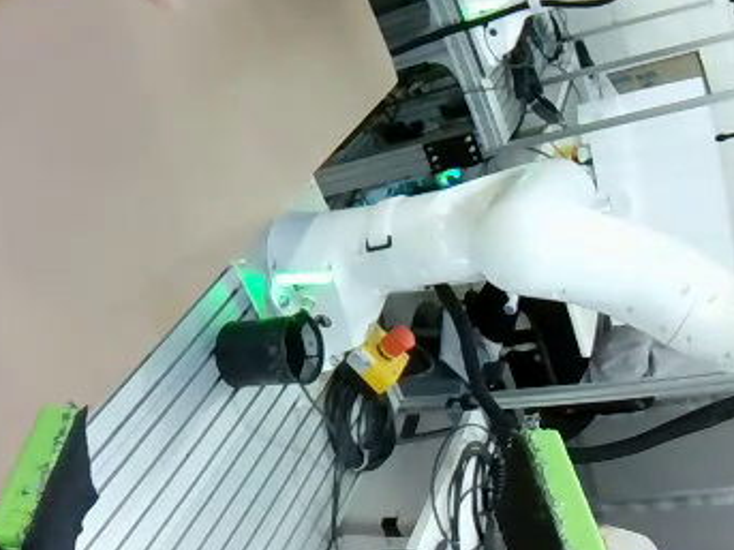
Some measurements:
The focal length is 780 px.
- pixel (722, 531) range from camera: 2.933 m
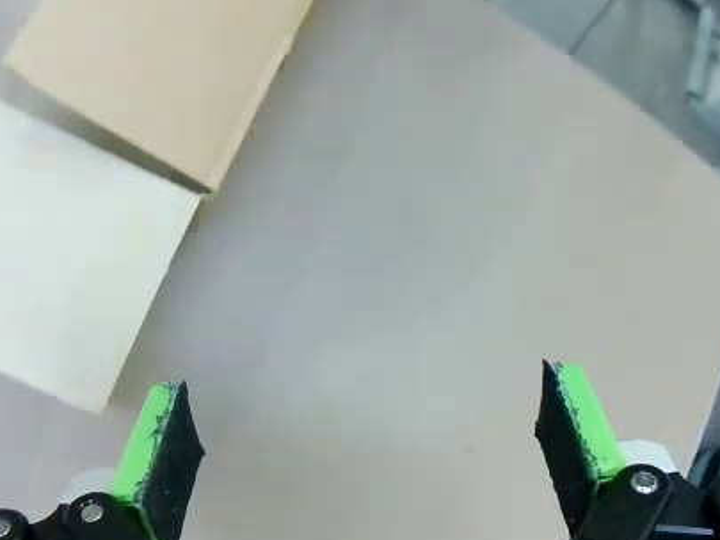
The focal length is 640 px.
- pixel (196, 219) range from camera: 0.417 m
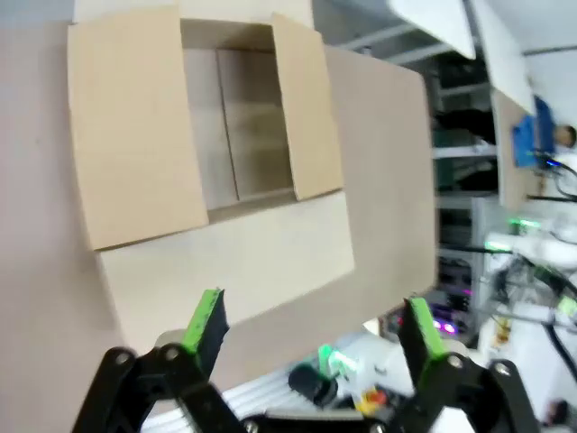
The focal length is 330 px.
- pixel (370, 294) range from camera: 0.700 m
